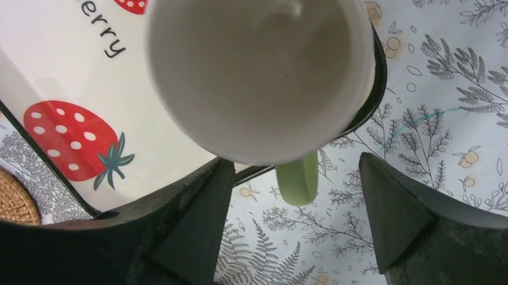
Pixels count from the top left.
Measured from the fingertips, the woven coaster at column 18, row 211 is 29 cm away.
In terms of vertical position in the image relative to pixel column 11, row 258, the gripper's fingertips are further up.
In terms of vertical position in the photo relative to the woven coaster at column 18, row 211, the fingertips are further up.
